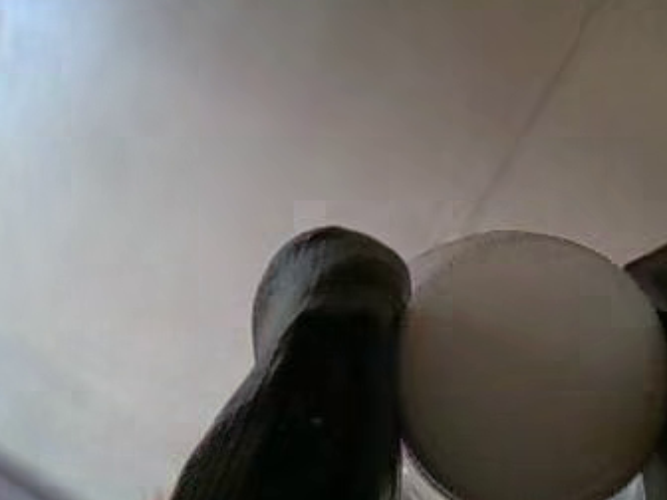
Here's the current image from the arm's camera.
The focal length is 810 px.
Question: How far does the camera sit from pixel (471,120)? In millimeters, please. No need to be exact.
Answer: 636 millimetres

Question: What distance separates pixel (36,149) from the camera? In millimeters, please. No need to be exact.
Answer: 755 millimetres

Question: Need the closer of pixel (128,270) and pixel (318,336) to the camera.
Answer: Pixel (318,336)

